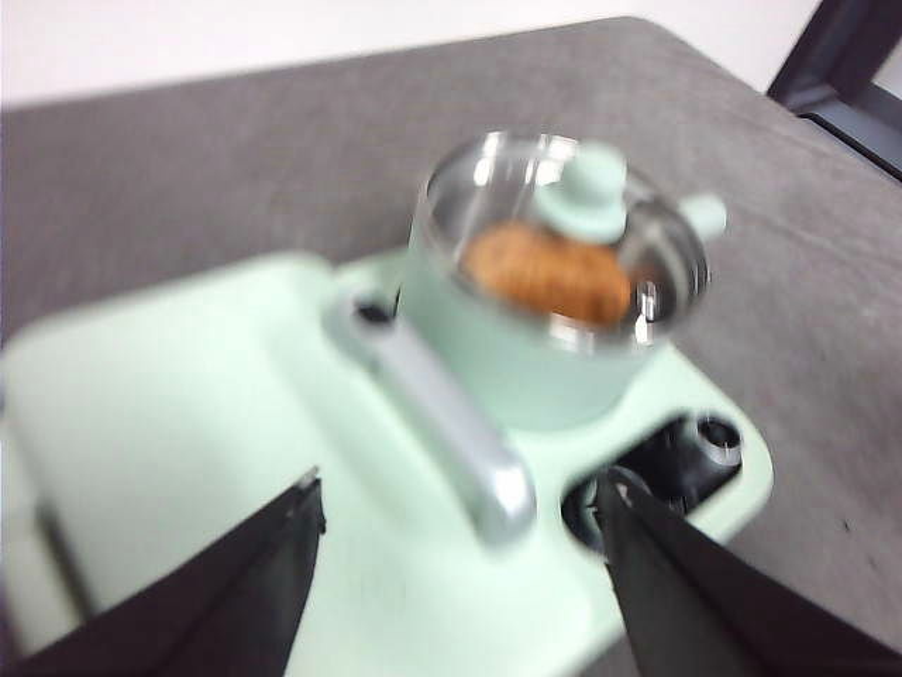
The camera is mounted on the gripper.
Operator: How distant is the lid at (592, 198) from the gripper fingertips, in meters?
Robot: It's 0.219 meters.
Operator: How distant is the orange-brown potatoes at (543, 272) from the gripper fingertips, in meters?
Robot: It's 0.210 meters.
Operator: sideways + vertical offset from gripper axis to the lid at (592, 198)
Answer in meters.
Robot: Move the gripper 0.062 meters right and 0.027 meters up.
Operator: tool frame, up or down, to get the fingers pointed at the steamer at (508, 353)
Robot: Move down.
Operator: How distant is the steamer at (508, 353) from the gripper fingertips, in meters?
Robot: It's 0.178 meters.
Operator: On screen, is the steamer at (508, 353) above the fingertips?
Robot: Yes.
